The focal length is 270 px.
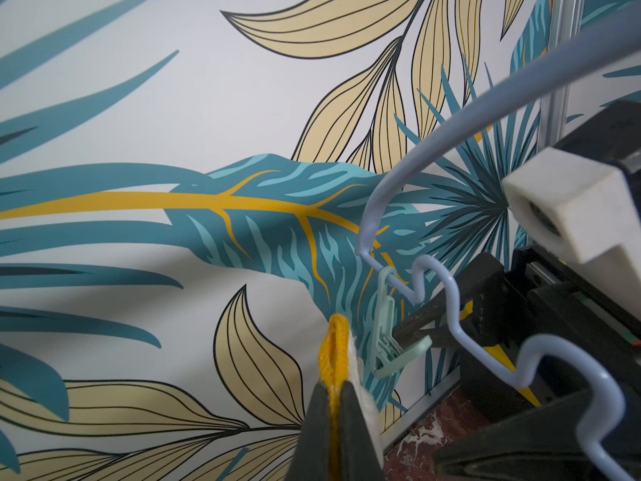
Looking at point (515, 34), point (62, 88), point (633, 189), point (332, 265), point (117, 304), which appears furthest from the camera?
point (515, 34)

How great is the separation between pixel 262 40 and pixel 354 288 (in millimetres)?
291

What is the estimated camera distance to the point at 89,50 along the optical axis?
8.04 inches

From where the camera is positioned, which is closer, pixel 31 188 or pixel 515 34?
pixel 31 188

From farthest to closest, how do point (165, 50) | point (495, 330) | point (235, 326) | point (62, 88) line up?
point (235, 326) → point (165, 50) → point (62, 88) → point (495, 330)

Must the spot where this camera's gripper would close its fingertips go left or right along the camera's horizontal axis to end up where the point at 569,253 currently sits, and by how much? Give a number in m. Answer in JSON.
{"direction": "right", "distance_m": 0.084}

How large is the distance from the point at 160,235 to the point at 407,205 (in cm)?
31.4

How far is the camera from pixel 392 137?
1.159 feet

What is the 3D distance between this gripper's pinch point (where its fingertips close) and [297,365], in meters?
0.287

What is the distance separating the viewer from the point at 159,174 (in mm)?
241

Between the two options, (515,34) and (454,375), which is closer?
(515,34)

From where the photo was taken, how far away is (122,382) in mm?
261

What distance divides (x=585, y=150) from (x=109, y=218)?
0.985ft

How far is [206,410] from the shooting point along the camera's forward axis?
308 mm

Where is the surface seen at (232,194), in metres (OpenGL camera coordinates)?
(-0.087, 0.043, -0.274)

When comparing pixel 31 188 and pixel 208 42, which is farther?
pixel 208 42

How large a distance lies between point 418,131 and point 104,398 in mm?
452

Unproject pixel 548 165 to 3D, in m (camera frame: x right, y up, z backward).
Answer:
(0.084, 0.026, -0.094)

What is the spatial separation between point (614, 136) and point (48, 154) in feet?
1.044

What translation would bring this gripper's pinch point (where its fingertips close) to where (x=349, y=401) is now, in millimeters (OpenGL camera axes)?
(4, 4, 14)

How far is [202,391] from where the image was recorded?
0.989 feet

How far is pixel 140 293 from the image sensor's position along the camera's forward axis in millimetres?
253

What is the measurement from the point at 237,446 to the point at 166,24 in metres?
0.418

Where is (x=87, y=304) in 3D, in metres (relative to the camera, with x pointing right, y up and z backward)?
(-0.194, -0.050, -0.236)

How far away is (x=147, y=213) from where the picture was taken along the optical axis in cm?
24.2

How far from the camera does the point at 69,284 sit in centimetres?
22.7

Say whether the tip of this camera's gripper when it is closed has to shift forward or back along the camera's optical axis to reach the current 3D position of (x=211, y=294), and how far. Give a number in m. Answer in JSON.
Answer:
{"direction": "forward", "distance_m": 0.190}
